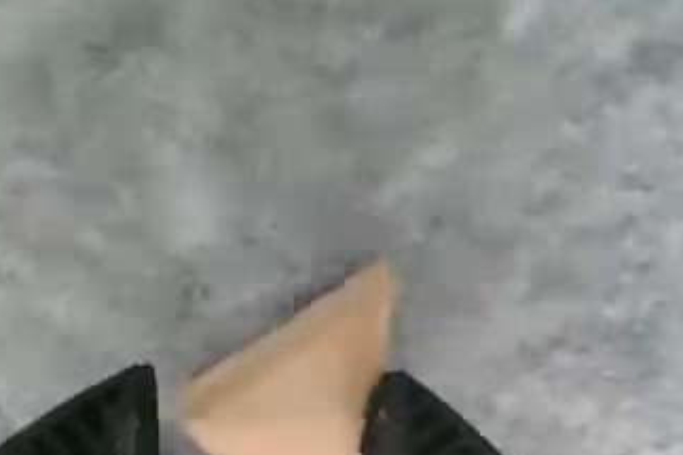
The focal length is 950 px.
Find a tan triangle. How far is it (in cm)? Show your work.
Position in the image: (278, 413)
Endpoints: (193, 380), (363, 415)
Size in the image = √((363 − 193)² + (415 − 380)²) = 174 px
Real size ≈ 2.3 cm
Distance from the camera = focal length × real size ÷ size in the image = 950 × 2.3 ÷ 174 = 12.6 cm
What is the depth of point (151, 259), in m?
0.13
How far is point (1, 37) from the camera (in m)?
0.12
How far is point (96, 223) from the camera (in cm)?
12.4
